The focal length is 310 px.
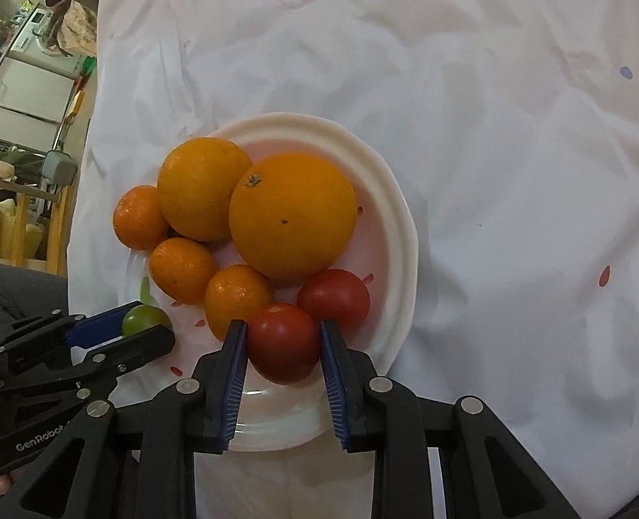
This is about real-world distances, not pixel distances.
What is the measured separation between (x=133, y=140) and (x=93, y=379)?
22.3 centimetres

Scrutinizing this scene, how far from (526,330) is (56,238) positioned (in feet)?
5.317

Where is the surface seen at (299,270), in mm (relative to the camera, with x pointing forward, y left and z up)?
(137, 9, -5)

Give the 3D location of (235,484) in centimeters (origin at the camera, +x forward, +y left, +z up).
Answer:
(14.9, 4.8, -14.3)

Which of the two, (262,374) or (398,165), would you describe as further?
(398,165)

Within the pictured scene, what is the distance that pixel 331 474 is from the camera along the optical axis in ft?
0.439

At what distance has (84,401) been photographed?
0.088m

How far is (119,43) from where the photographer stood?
0.835 feet

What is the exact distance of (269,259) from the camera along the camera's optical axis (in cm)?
13.4

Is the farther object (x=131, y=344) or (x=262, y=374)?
(x=131, y=344)

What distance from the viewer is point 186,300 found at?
16.8cm

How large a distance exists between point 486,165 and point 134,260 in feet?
0.763

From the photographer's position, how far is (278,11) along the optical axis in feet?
0.664

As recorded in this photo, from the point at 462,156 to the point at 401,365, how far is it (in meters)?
0.104

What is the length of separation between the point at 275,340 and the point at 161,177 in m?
0.122

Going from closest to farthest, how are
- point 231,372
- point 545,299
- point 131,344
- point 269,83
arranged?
1. point 231,372
2. point 545,299
3. point 131,344
4. point 269,83

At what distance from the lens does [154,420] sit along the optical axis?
5.8 centimetres

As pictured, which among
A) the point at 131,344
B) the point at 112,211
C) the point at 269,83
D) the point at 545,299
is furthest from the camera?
the point at 112,211

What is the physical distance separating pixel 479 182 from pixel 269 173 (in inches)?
3.92

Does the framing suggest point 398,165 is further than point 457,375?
Yes

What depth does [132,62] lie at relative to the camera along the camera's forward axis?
0.821 ft

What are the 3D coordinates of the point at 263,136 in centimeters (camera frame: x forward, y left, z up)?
(18.0, 3.4, 7.8)

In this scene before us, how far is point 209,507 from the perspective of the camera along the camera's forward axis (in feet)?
0.501
